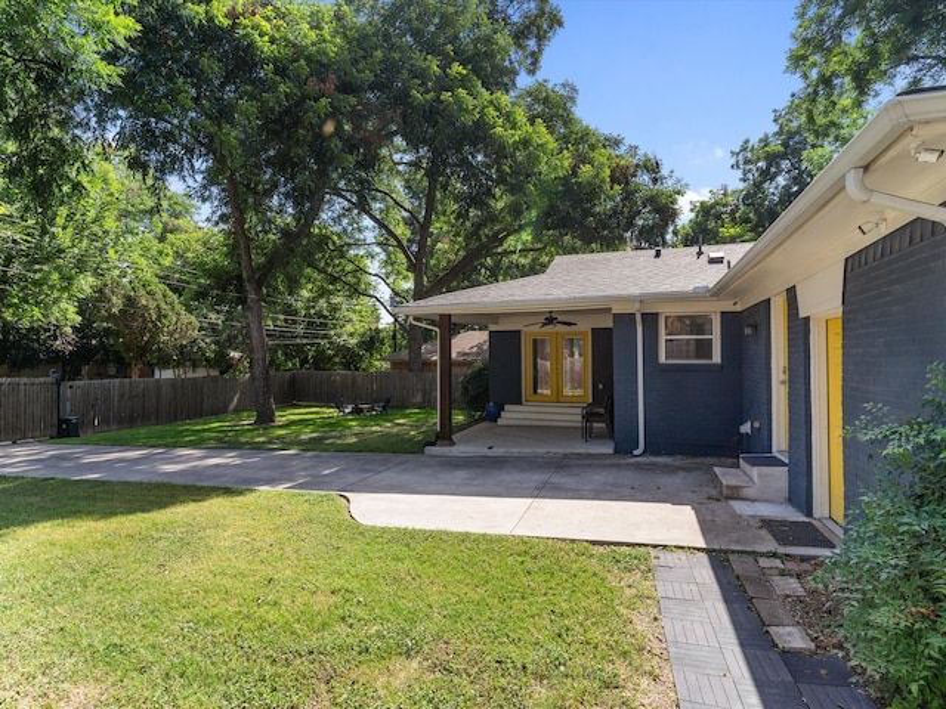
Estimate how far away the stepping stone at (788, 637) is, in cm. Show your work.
Opposite edges: (767, 627), (815, 649)
Real span ≈ 31.1 cm
Span in pixels = √((815 - 767)² + (649 - 627)²) = 53 px
Focal length ≈ 550 px
Distance = focal length × real span / span in pixels = 550 × 31.1 / 53 = 322.7 cm
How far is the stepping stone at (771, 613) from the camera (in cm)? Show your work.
Opposite edges: (752, 599), (796, 624)
Real span ≈ 33.1 cm
Span in pixels = √((796 - 752)² + (624 - 599)²) = 51 px
Distance = focal length × real span / span in pixels = 550 × 33.1 / 51 = 357.0 cm
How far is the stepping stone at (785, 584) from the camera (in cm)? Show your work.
Opposite edges: (768, 577), (806, 594)
Real span ≈ 30.0 cm
Span in pixels = √((806 - 768)² + (594 - 577)²) = 42 px
Distance = focal length × real span / span in pixels = 550 × 30.0 / 42 = 392.9 cm
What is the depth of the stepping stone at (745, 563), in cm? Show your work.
Opposite edges: (728, 555), (763, 574)
Real span ≈ 31.7 cm
Span in pixels = √((763 - 728)² + (574 - 555)²) = 40 px
Distance = focal length × real span / span in pixels = 550 × 31.7 / 40 = 435.9 cm
